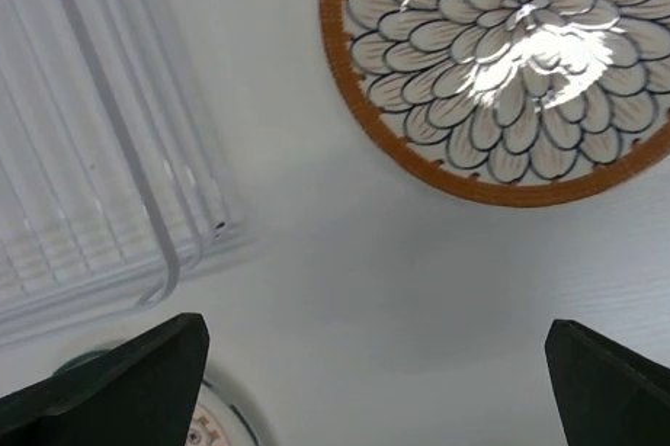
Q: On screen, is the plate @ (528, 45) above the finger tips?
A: Yes.
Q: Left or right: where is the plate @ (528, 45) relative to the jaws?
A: Should be right.
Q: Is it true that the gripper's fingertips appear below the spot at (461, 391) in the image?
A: No.
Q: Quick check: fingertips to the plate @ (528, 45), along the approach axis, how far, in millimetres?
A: 201mm or so.
